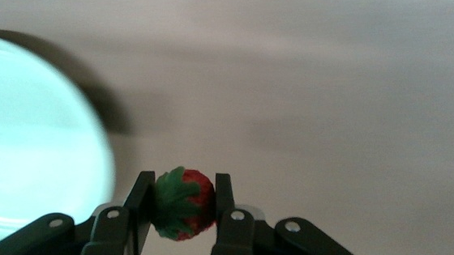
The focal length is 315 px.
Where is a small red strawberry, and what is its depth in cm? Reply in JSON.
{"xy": [183, 204], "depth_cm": 13.7}
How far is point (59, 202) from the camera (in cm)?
27.2
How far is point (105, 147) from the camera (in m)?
0.24
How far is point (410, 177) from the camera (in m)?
0.27
